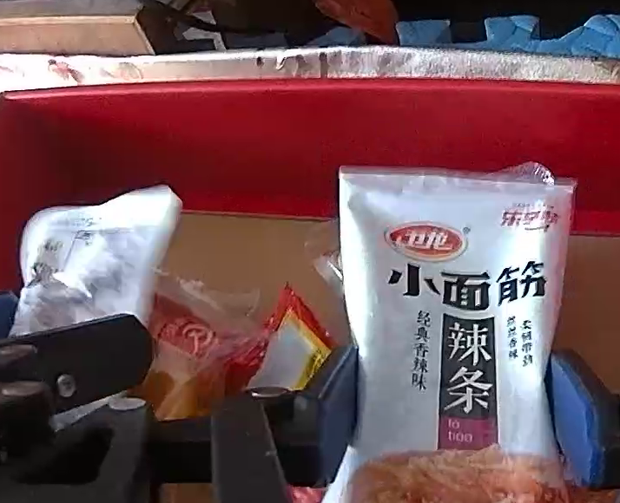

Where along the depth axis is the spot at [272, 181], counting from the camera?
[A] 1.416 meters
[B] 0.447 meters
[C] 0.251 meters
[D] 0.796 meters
C
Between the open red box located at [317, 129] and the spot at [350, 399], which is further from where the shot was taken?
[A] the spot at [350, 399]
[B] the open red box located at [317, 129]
B
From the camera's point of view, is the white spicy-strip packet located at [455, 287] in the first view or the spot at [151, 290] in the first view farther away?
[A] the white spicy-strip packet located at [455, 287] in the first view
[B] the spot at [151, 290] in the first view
B
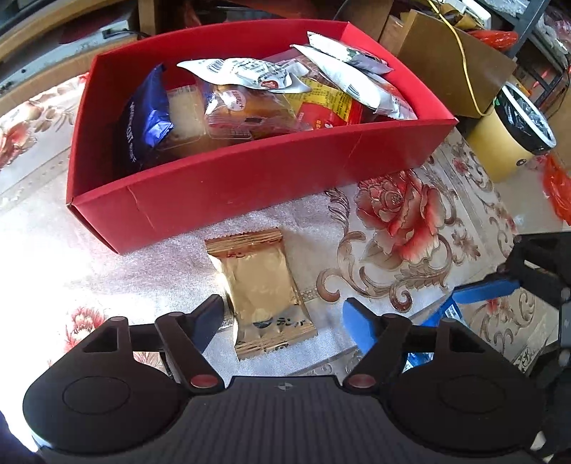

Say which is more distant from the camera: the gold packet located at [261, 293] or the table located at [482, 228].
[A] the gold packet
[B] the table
B
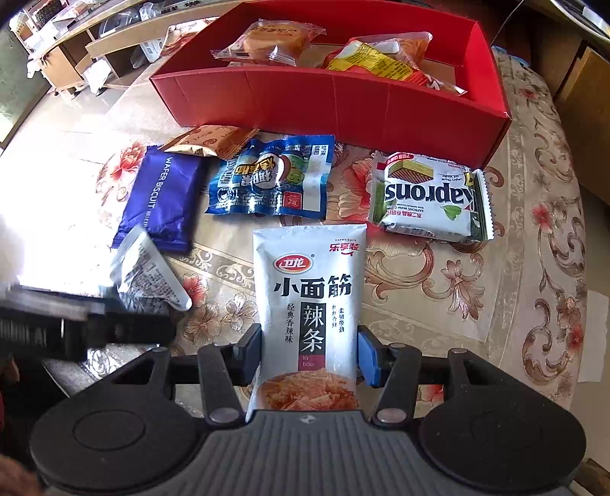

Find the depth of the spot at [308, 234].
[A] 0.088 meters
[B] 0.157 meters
B
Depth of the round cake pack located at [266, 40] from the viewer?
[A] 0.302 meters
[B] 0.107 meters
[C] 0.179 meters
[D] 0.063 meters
C
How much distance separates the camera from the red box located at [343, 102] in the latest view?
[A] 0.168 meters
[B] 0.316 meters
A
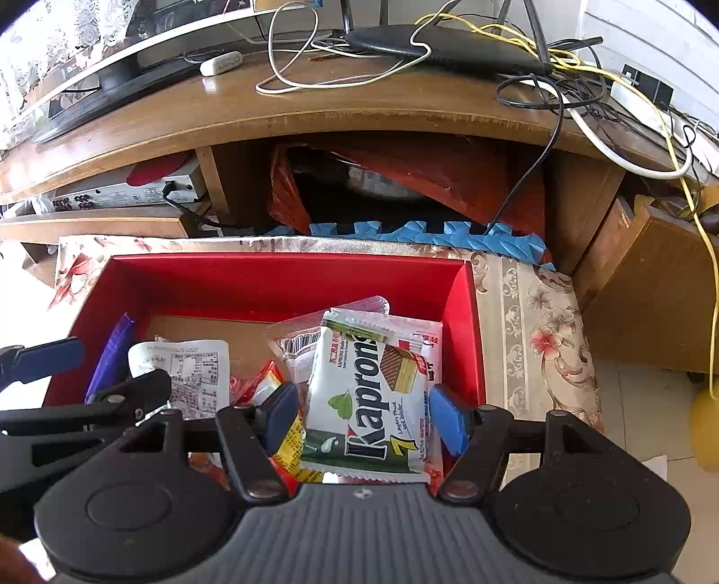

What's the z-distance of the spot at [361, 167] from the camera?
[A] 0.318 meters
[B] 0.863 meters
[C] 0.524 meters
A
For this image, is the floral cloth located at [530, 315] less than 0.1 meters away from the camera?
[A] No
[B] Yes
A
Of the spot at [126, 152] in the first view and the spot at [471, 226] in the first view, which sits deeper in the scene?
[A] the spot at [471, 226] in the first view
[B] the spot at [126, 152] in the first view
B
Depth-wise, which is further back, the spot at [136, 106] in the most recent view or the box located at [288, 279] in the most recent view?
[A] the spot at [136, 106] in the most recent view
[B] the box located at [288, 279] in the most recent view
A
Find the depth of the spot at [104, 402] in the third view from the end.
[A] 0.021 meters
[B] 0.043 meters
B
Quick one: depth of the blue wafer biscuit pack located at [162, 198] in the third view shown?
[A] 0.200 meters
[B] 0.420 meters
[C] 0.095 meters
A
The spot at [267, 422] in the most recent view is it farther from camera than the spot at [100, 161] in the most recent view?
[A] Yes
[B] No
B
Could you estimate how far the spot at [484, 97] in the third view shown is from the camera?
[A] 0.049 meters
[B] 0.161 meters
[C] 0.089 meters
B
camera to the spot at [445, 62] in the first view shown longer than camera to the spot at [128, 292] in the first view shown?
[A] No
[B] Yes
B
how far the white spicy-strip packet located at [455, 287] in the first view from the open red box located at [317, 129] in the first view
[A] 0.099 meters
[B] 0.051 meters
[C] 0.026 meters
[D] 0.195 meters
A
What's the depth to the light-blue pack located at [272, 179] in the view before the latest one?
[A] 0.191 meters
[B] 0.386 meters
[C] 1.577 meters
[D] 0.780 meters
A
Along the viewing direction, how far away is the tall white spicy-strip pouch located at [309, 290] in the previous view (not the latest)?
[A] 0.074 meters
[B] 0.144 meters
B
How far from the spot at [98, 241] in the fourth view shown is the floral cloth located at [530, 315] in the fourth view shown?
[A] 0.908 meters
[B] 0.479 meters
B
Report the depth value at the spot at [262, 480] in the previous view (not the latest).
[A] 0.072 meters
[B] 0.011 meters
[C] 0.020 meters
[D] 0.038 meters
D
